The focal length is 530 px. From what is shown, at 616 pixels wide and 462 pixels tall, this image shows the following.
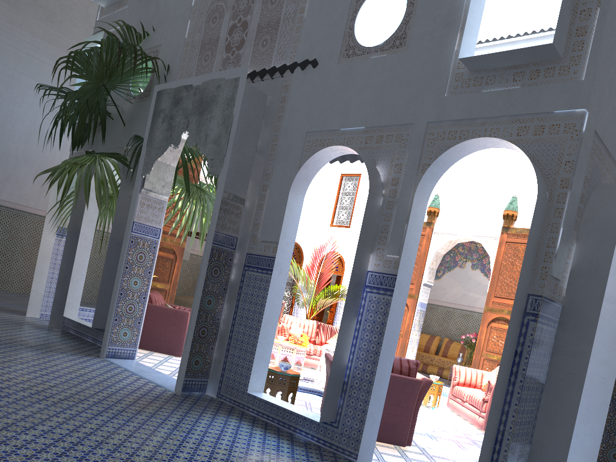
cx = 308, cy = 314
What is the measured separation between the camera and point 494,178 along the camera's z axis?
7594mm

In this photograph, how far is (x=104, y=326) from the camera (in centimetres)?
513

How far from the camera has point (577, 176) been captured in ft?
8.25

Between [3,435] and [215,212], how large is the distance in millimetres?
2035

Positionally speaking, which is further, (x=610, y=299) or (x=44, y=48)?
(x=44, y=48)

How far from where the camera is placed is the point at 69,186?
195 inches

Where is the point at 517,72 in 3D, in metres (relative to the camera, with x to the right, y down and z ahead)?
(1.07, -1.24, 2.70)

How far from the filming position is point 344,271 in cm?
921

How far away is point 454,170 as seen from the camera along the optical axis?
26.3ft

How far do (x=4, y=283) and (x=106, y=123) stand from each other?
4218 mm

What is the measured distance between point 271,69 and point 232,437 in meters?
2.69

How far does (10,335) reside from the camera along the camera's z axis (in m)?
4.71

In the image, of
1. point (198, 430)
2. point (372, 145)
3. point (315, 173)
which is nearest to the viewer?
point (198, 430)

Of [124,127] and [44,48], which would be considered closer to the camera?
[124,127]

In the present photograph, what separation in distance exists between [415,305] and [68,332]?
491 cm

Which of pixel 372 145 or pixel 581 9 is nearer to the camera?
pixel 581 9

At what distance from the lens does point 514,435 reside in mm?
2519

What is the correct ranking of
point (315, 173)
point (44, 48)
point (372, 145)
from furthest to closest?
point (44, 48), point (315, 173), point (372, 145)

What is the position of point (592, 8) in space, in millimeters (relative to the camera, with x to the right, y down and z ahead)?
(1343, -1447, 2490)

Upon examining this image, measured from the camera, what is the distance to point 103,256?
31.5ft

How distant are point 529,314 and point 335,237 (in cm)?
637

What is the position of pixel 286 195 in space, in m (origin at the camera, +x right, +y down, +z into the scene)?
(-0.15, -0.83, 3.69)

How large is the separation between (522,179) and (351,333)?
536cm
